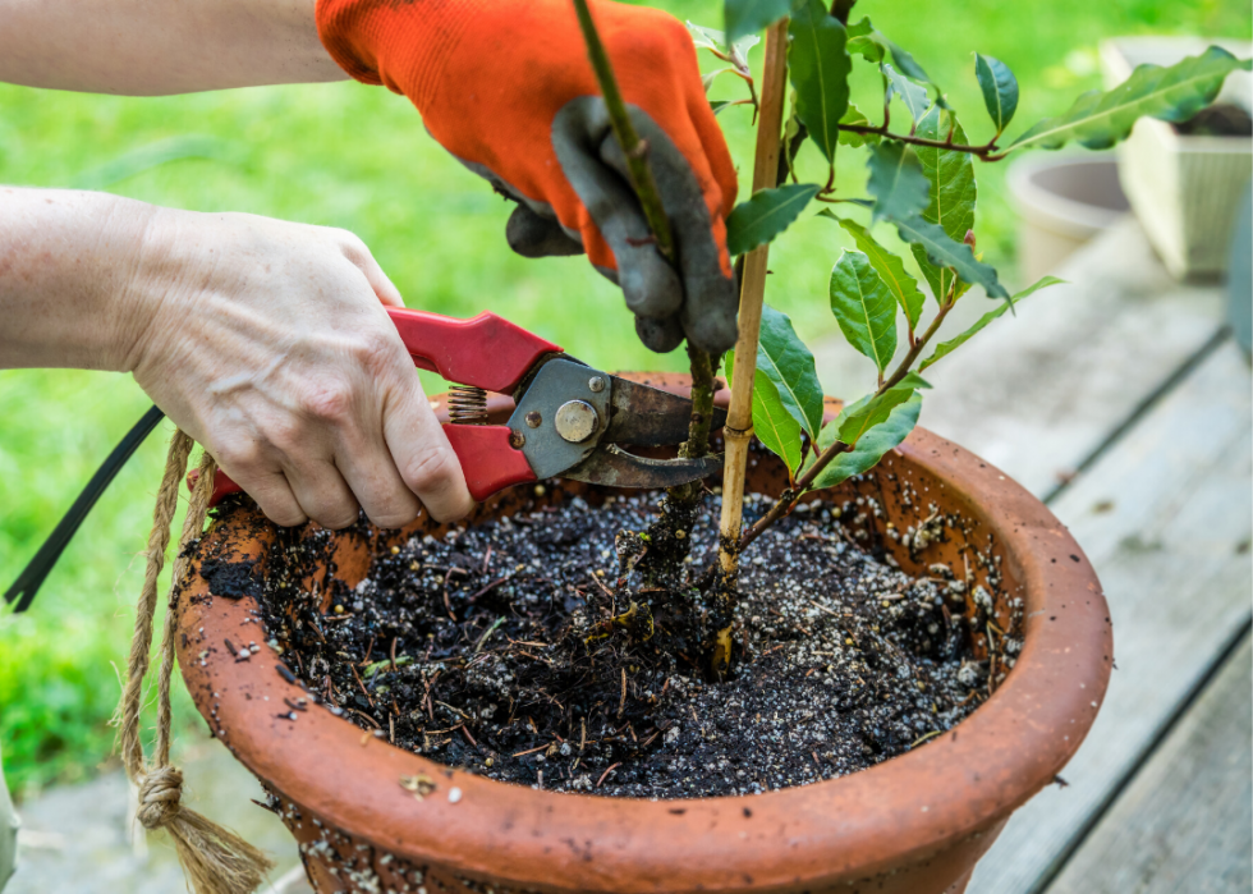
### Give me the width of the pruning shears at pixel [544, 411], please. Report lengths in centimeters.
5.8 cm

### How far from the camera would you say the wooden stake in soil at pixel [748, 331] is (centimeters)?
47.7 cm

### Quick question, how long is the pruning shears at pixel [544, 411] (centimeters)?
20.4 cm

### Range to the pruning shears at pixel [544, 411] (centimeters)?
53.5 cm

